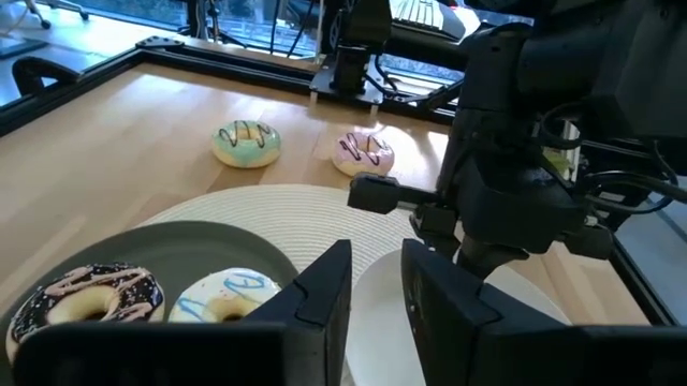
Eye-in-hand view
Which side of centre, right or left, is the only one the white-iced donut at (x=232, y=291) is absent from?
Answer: right
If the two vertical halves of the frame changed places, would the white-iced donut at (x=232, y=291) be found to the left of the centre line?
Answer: no
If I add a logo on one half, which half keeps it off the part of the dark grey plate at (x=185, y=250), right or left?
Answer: right
